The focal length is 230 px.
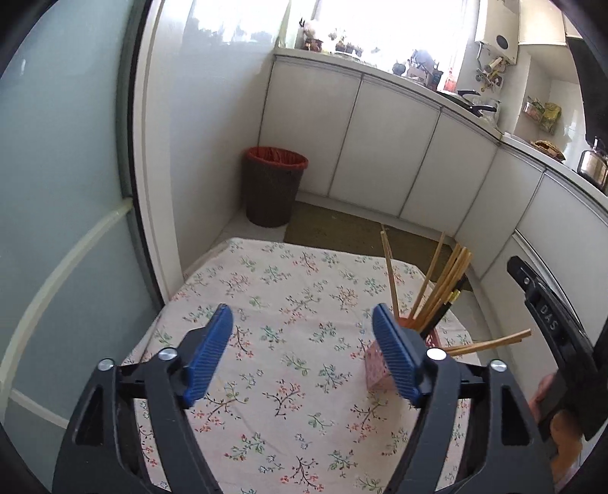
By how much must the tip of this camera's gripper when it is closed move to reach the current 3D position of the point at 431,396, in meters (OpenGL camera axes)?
(0.039, -0.010, 0.077)

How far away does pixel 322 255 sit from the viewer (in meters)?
0.503

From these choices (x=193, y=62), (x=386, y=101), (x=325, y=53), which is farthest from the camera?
(x=325, y=53)

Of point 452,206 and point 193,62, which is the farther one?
point 452,206

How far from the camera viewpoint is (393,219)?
1230 millimetres

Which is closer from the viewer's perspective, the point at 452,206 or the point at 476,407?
the point at 476,407

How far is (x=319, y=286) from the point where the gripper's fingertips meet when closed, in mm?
312

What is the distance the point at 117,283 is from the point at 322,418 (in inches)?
12.74

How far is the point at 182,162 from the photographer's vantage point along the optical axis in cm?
48.7

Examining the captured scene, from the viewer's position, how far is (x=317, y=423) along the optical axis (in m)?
0.245

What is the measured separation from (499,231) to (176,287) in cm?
124.2

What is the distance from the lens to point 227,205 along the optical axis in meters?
0.903

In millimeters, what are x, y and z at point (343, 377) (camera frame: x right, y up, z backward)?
(58, -191, -307)

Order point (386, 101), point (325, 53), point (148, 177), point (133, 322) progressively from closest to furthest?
point (148, 177) → point (133, 322) → point (386, 101) → point (325, 53)

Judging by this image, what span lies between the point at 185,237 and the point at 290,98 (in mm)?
757

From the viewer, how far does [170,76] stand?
0.187m

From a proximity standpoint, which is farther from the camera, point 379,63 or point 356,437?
point 379,63

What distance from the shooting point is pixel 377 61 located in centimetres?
115.2

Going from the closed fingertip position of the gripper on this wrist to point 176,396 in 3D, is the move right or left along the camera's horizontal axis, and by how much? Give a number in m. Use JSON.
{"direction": "left", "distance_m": 0.038}

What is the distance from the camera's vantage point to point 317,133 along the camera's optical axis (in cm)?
99.4

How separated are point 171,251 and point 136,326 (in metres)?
0.140

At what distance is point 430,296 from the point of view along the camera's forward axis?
0.286 metres

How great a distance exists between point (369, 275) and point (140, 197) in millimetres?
437

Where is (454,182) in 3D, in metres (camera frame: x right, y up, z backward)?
(0.792, 0.348, -1.018)

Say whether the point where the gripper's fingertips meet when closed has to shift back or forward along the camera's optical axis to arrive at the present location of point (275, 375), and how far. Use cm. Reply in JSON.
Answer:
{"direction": "forward", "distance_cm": 16.1}

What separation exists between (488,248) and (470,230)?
20.2 centimetres

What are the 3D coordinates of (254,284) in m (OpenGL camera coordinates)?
(-0.090, -0.064, -0.413)
